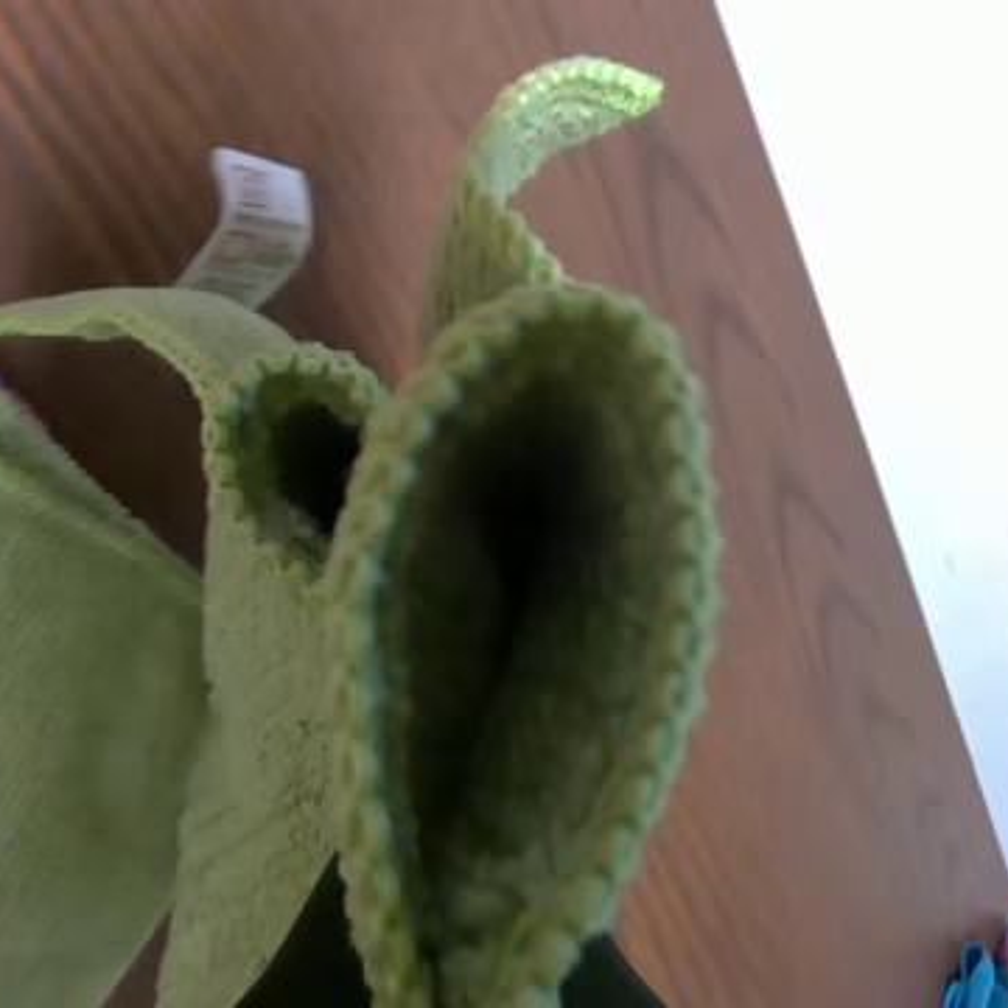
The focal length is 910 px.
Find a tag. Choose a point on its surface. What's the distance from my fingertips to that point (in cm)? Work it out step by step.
Where the fingertips would meet: at (419, 829), depth ≈ 9.5 cm
Tag: at (250, 253), depth ≈ 27.0 cm
Forward = object depth − fingertip depth = 27.0 − 9.5 = 17.5 cm
Right of the fingertips ≈ -5.2 cm
Down from the fingertips ≈ -10.9 cm
Distance = √(forward² + right² + down²) = √(17.5² + (-5.2)² + (-10.9)²) = 21.3 cm
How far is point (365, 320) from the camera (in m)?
0.302
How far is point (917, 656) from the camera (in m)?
0.650
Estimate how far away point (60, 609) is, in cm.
16.7
